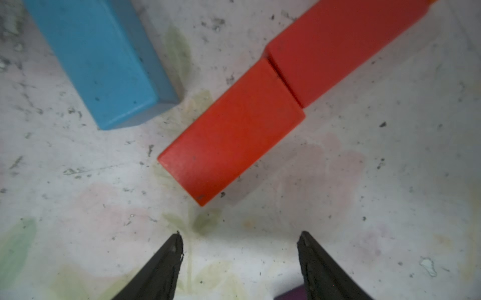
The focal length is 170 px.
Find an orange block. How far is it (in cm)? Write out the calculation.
Pixel: (258, 111)
Endpoints: (179, 182), (285, 86)
Size in pixels = √((285 - 179)² + (182 - 86)²) = 143 px
Actual size ≈ 5.9 cm
Depth = focal length · actual size / size in pixels = 170 · 5.9 / 143 = 7.0 cm
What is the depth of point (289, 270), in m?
0.119
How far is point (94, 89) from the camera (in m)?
0.066
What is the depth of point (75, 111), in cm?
9.6
